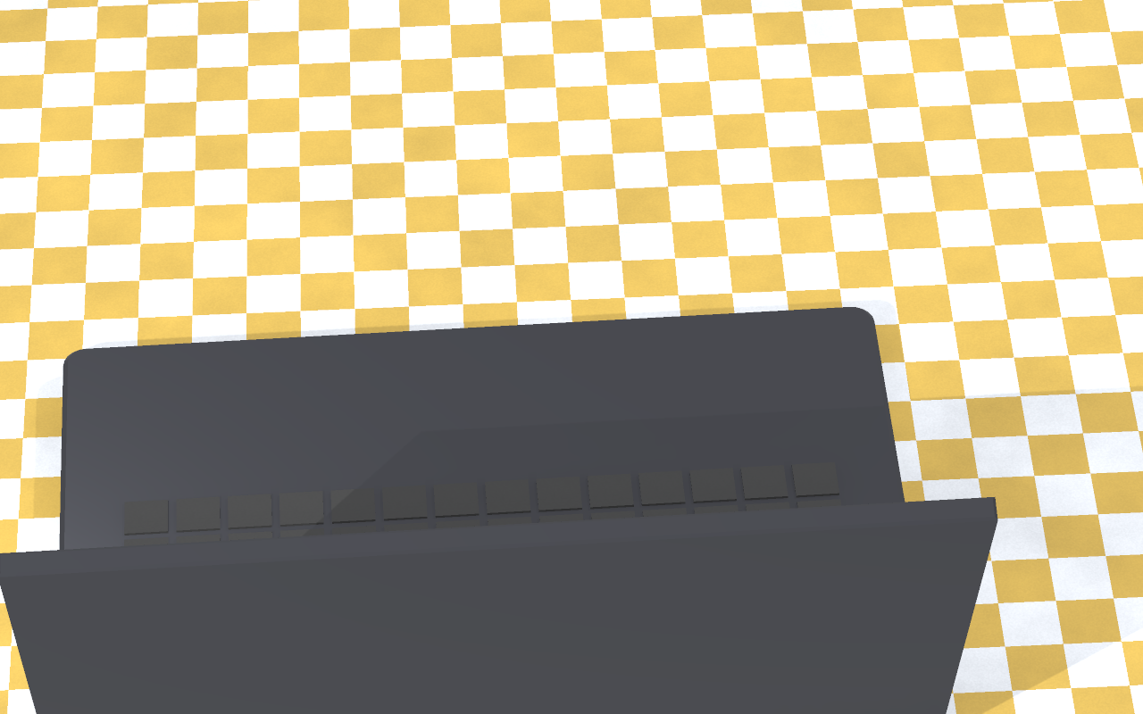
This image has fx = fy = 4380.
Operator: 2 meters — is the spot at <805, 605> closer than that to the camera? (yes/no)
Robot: yes
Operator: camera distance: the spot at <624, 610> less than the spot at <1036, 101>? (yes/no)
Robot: yes
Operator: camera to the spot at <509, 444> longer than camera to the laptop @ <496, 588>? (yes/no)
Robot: yes
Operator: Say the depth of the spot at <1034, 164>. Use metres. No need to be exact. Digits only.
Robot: 1.8
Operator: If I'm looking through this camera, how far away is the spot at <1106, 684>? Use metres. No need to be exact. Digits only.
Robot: 1.6
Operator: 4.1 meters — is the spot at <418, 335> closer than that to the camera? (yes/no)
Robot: yes
